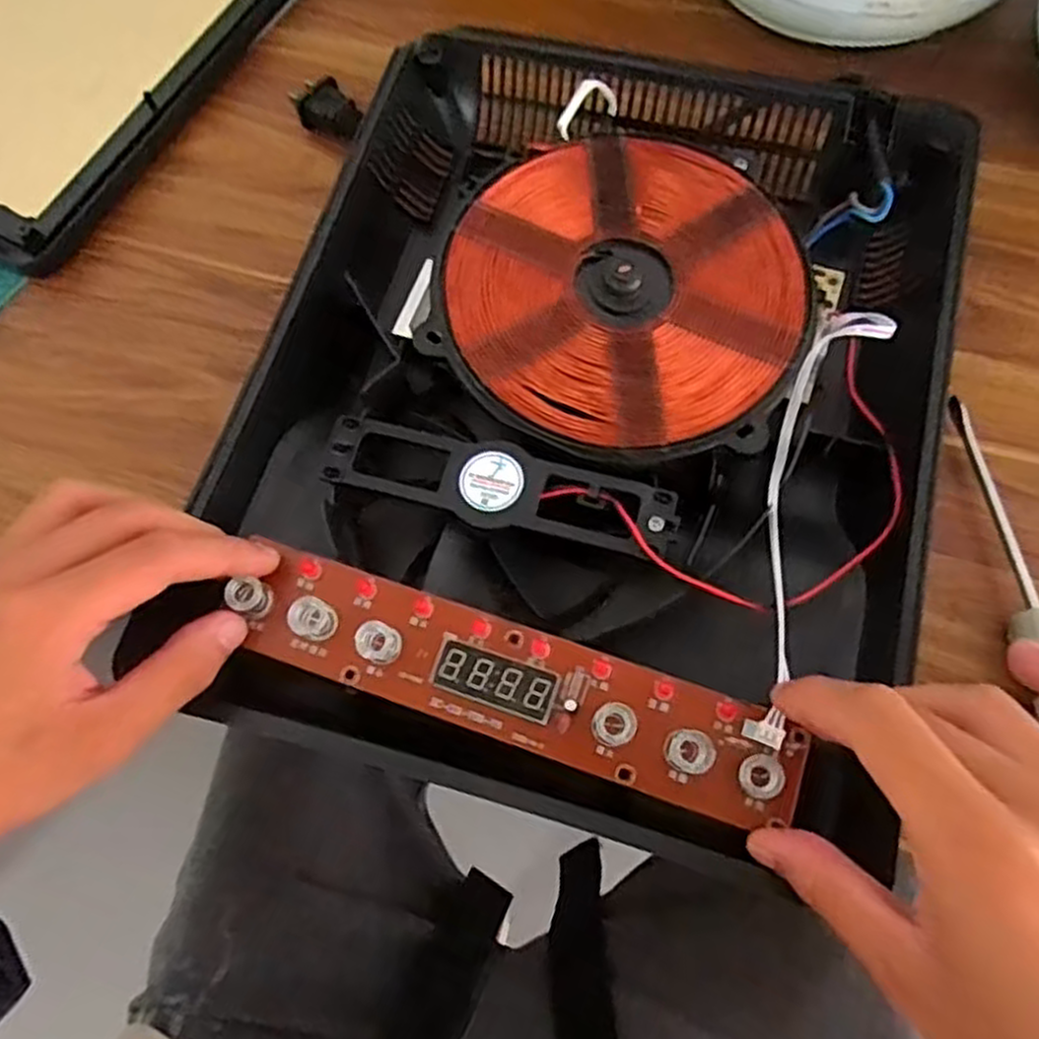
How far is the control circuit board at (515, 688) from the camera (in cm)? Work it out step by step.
Opposite edges: (227, 585), (800, 785)
Physical span ~ 20.6 cm
Span in pixels = sqrt((800 - 227)**2 + (785 - 585)**2) = 607 px
Focal length ~ 780 px
Distance = focal length * physical span / span in pixels = 780 * 20.6 / 607 = 26.5 cm
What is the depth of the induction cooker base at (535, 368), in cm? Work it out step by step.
Opposite edges: (199, 477), (925, 581)
Physical span ~ 31.0 cm
Span in pixels = sqrt((925 - 199)**2 + (581 - 477)**2) = 733 px
Distance = focal length * physical span / span in pixels = 780 * 31.0 / 733 = 33.0 cm
